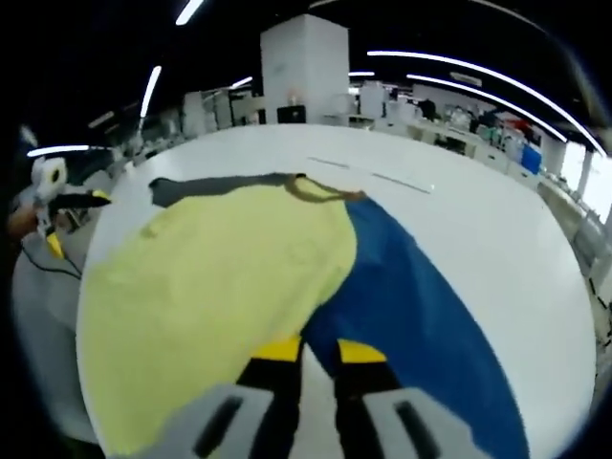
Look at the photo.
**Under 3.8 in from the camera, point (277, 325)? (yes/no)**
no

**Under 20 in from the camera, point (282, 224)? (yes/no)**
yes

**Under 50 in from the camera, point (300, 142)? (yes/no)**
yes

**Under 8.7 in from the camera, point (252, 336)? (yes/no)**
yes

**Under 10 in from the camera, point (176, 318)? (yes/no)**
yes

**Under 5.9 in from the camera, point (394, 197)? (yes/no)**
no

